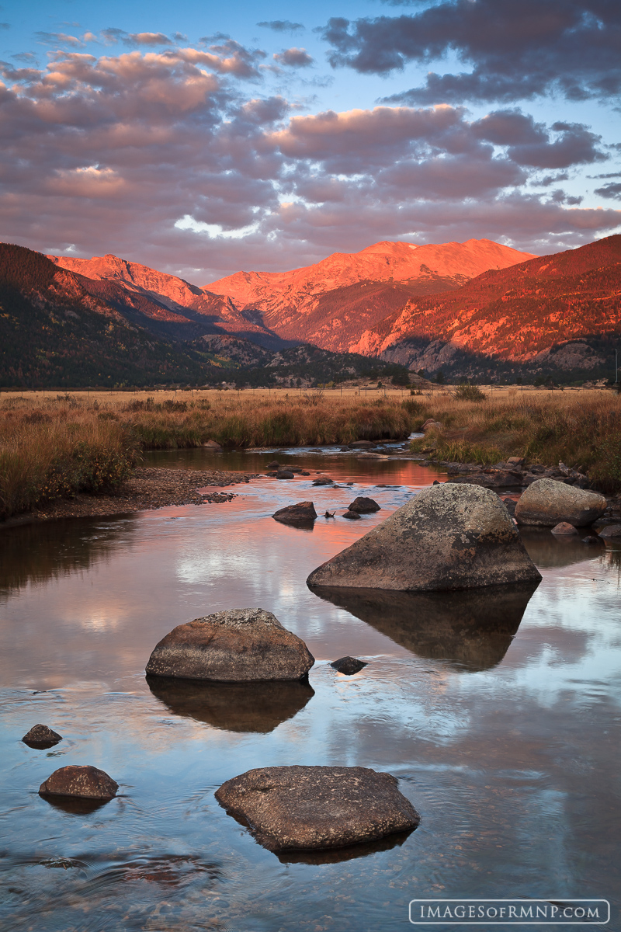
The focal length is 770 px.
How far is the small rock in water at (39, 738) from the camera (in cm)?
639.5
